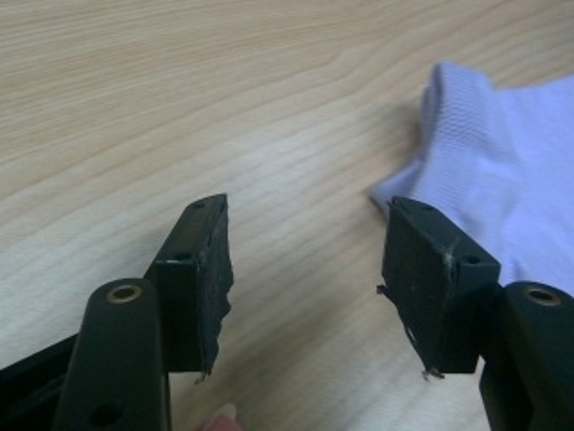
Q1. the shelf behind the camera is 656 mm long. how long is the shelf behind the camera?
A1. 656 mm

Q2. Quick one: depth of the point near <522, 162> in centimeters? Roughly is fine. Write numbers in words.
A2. Sixteen centimetres

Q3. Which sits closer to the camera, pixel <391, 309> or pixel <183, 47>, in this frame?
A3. Pixel <391, 309>

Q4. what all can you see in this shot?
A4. there's a pale purple piece of fabric on a wood-grain surface, two dark gripper jaws, and what looks like a fingertip at the bottom edge.

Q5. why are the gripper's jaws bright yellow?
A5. they aren't yellow, the gripper's jaws are black.

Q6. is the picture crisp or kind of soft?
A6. kind of soft and a bit blurry

